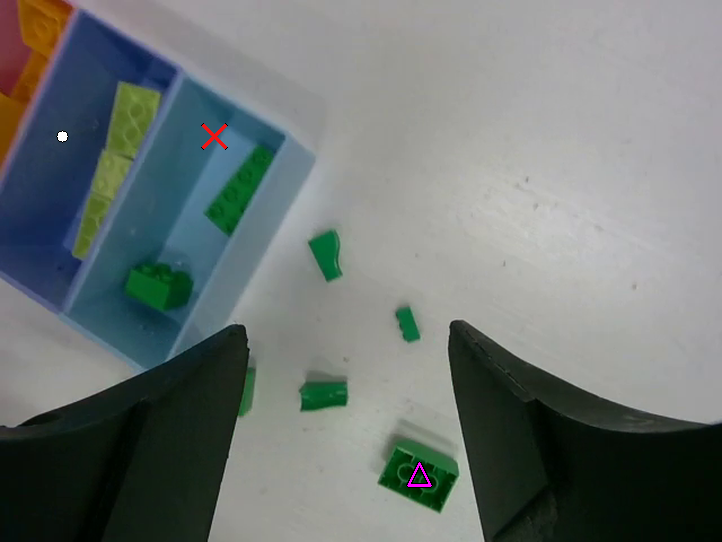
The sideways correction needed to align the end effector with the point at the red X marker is 9.8 cm to the left.
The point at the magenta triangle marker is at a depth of 30.6 cm.
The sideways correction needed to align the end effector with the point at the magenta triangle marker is 4.4 cm to the right.
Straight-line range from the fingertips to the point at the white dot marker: 26.3 cm.
